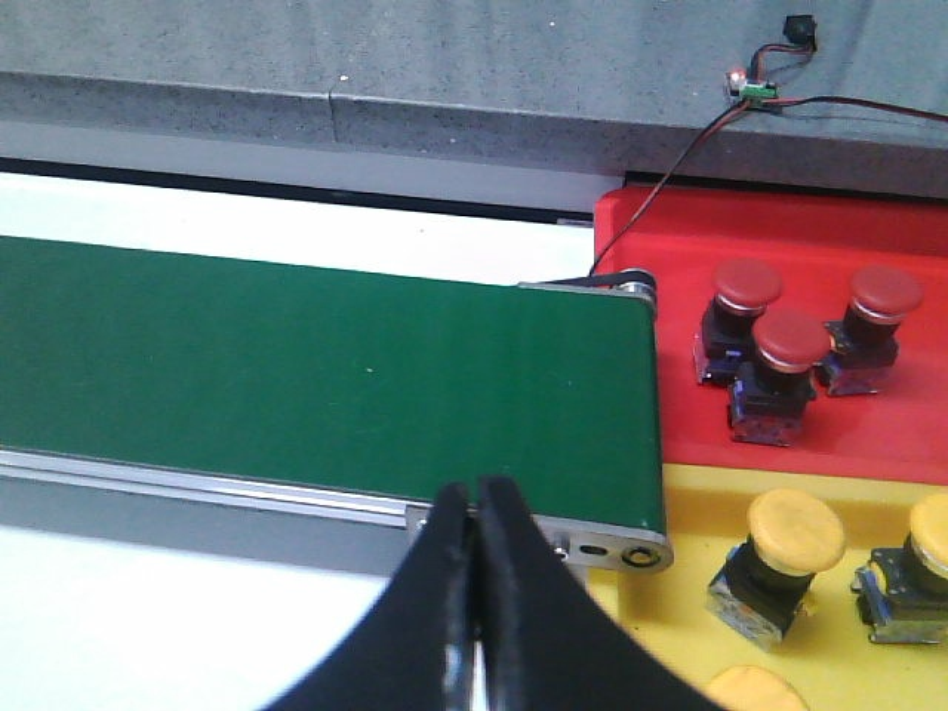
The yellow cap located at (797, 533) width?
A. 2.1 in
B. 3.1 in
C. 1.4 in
C.
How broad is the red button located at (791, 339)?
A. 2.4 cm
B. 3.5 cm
B.
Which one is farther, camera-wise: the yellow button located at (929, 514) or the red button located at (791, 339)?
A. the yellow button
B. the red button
B.
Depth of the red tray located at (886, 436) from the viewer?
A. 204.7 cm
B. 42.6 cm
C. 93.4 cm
B.
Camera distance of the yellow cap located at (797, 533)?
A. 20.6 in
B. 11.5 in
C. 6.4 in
B.
